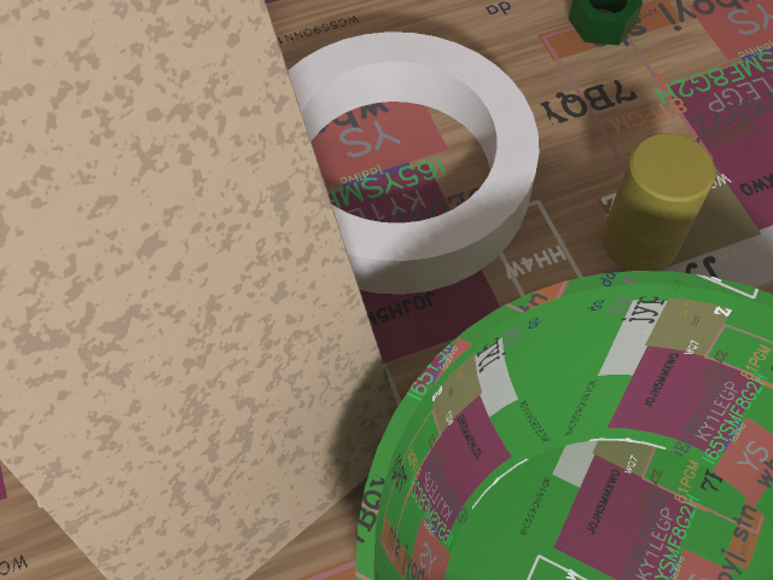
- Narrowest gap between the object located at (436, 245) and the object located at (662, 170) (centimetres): 3.0
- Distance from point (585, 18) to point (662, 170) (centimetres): 11.4
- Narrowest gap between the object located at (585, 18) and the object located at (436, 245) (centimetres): 5.5
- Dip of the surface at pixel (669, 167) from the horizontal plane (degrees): 0
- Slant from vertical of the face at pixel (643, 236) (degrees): 0
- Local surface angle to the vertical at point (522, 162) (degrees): 90
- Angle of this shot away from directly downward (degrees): 29
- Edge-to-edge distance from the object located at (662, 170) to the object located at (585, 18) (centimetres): 8.5
